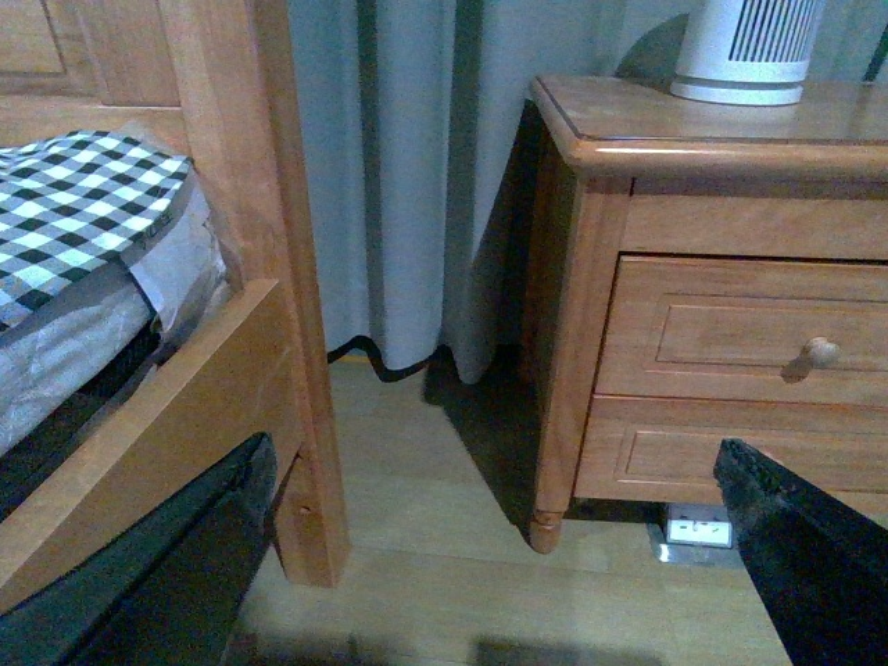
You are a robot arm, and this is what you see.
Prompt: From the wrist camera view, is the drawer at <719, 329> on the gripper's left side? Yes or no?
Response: no

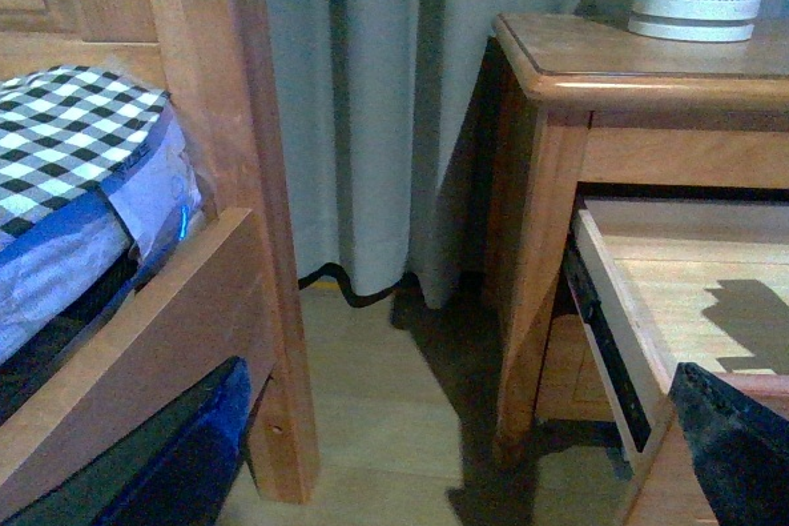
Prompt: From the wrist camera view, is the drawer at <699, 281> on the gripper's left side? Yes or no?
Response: no

